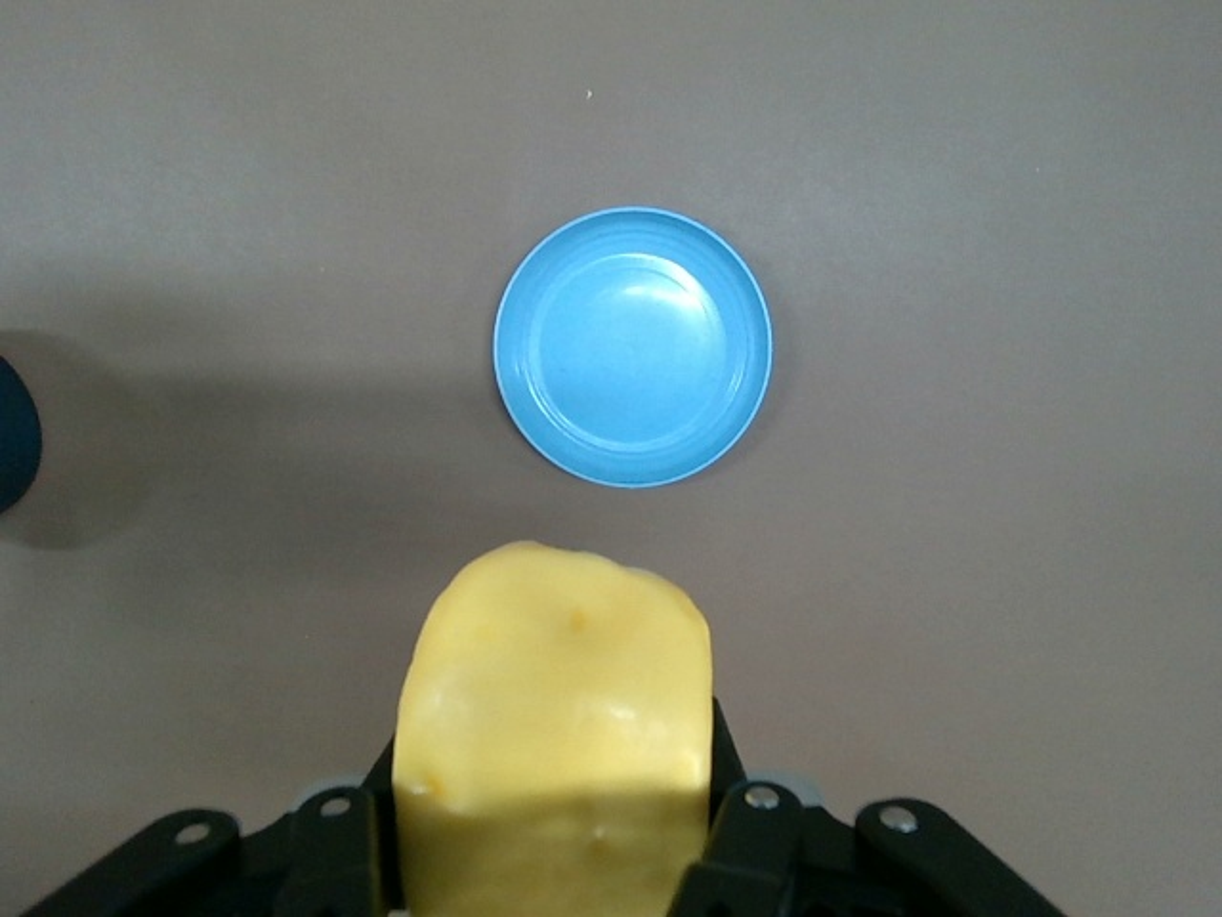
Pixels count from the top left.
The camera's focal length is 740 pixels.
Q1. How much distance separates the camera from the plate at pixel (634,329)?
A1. about 53.6cm

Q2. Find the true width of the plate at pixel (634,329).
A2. about 19.8cm

